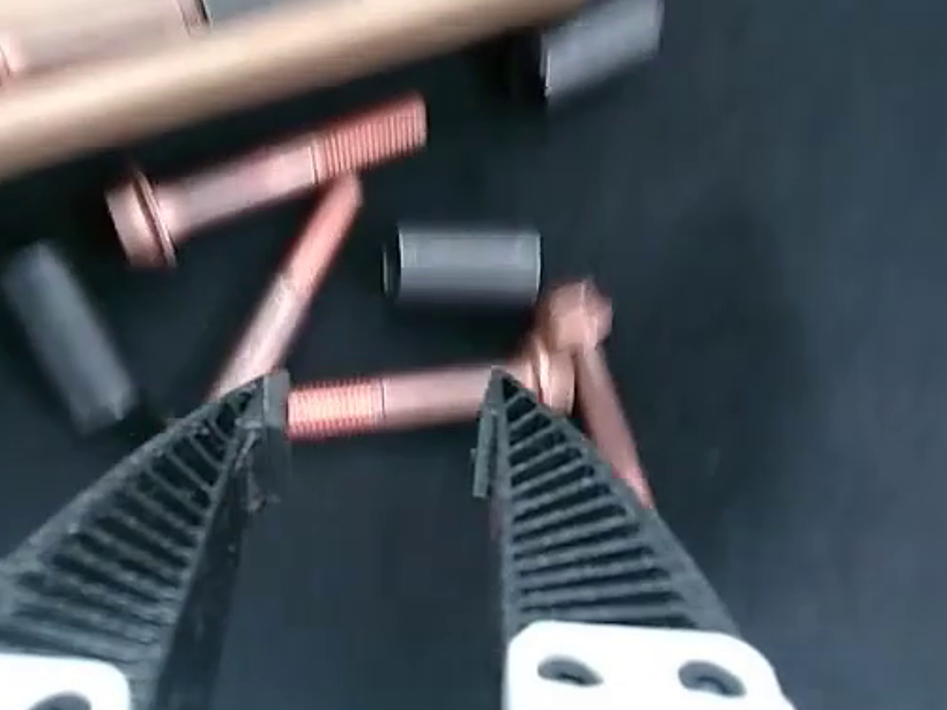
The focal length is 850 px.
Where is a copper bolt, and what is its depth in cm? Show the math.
Position in the image: (155, 217)
Edge pixels: (118, 227), (423, 143)
Apparent size = sqrt((423 - 118)**2 + (227 - 143)**2) = 316 px
Actual size ~ 7.4 cm
Distance from the camera = focal length * actual size / apparent size = 850 * 7.4 / 316 = 19.9 cm
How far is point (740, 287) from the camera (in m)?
0.213
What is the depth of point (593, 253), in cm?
20.7
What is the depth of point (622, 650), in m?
0.075
